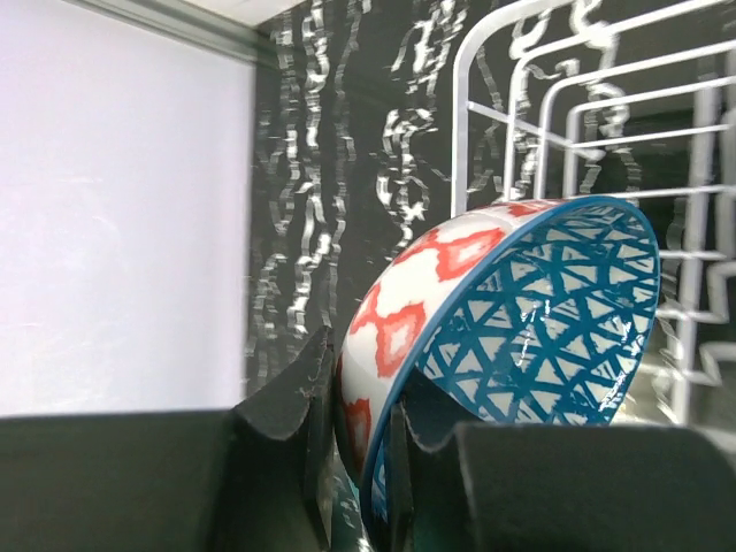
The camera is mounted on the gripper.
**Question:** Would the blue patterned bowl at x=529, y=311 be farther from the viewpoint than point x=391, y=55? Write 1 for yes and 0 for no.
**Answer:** 0

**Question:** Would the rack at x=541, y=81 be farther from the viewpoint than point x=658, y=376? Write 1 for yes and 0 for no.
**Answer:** 1

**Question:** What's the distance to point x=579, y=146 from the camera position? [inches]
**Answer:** 10.7in.

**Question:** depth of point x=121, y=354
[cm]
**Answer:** 47.5cm.

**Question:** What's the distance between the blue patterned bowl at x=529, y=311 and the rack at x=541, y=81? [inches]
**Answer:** 7.7in.

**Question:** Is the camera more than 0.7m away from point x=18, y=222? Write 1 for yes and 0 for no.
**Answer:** 0

